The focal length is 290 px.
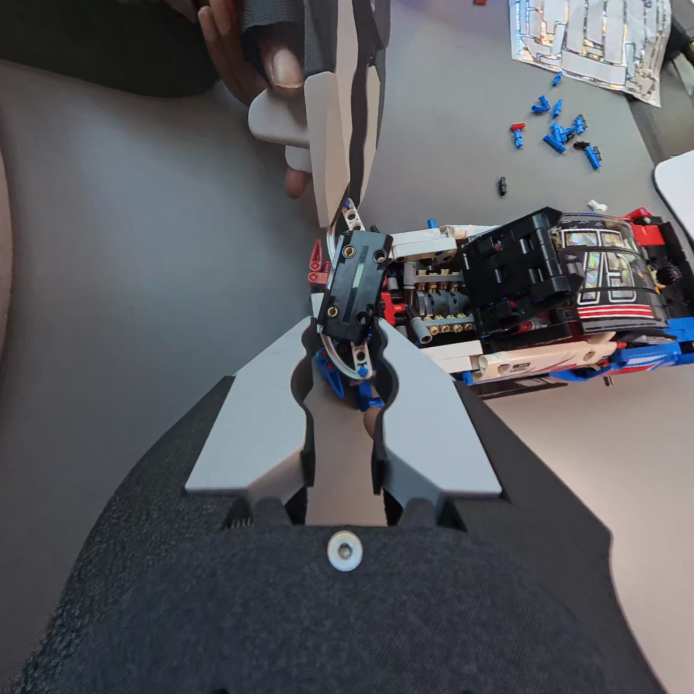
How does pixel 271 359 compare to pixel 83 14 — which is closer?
pixel 271 359

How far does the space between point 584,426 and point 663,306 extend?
0.097 meters

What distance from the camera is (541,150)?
0.282m

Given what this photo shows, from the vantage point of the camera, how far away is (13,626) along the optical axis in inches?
5.20

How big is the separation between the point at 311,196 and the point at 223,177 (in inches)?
2.46

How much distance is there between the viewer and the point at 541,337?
157mm

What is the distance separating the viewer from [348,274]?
14.7 cm

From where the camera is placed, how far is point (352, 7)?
13.7cm

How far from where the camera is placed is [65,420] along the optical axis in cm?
15.4

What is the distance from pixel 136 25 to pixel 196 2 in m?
0.058

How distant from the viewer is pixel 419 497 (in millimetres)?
67

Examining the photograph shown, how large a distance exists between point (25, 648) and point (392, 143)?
37.5cm

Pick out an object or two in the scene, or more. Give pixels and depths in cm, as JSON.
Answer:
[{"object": "shiny sticker sheet", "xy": [586, 41], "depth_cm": 32.5}, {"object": "grey table", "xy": [150, 225], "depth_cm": 18.7}, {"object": "black panel", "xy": [353, 289], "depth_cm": 14.6}]

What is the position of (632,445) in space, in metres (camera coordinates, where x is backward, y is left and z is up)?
(-0.226, -0.221, -0.076)

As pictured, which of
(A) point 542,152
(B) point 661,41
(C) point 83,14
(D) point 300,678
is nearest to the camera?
(D) point 300,678

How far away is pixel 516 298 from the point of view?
0.493 ft

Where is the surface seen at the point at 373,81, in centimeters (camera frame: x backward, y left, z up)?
(-17.5, -1.6, 15.9)

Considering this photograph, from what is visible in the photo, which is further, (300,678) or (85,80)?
(85,80)
